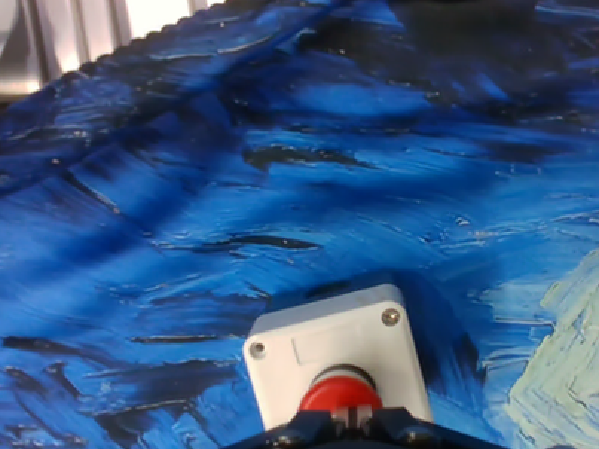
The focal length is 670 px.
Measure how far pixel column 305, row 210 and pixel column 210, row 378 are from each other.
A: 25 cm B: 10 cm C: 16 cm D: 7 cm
B
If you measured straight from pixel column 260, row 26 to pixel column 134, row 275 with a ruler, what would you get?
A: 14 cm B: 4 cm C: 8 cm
A
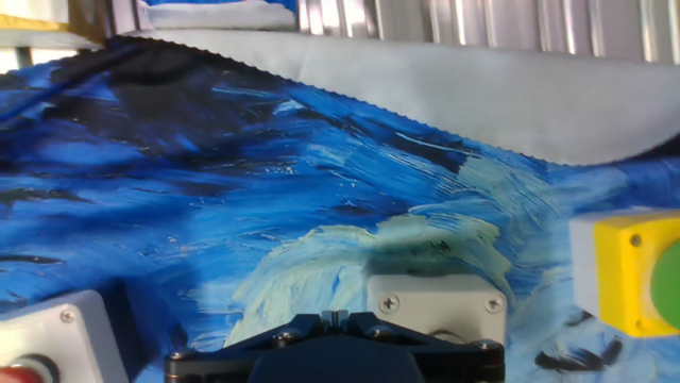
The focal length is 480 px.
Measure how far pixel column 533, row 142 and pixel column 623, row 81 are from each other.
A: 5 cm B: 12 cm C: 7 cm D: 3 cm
C
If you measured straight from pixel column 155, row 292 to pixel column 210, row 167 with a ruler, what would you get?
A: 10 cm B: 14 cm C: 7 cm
A
